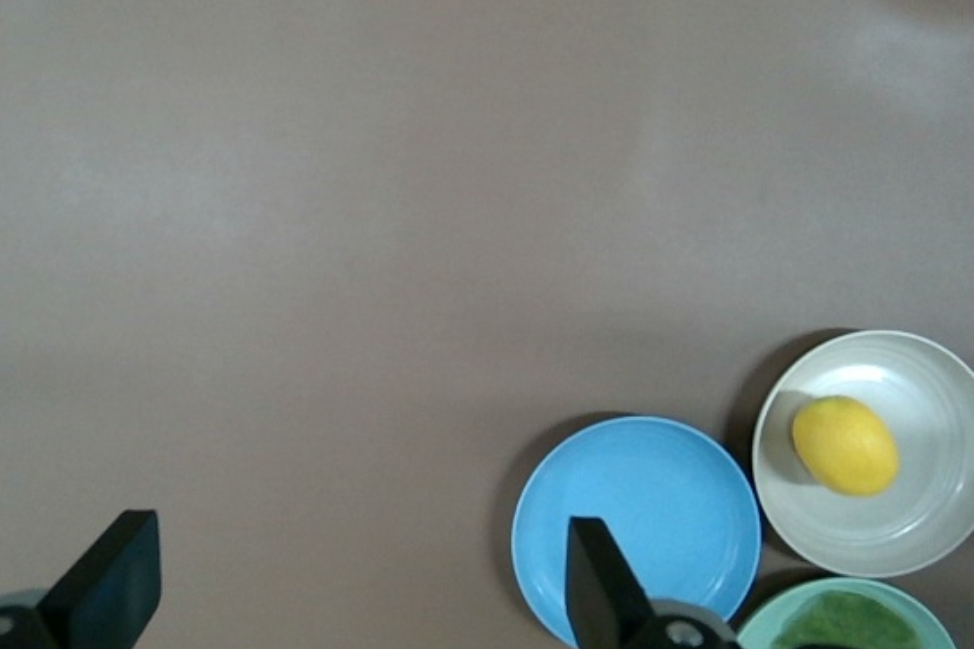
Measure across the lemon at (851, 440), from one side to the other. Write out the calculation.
Actual span ≈ 6.3 cm
Edges: (815, 477), (877, 415)
Apparent span = √((877 - 815)² + (477 - 415)²) = 88 px
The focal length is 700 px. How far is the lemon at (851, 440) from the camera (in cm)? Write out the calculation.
Depth = focal length × actual span / apparent span = 700 × 6.3 / 88 = 50.1 cm
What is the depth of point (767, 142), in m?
0.560
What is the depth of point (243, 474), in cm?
56.0
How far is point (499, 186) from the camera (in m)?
0.557
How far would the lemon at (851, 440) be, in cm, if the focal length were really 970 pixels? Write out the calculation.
Depth = focal length × actual span / apparent span = 970 × 6.3 / 88 = 69.4 cm
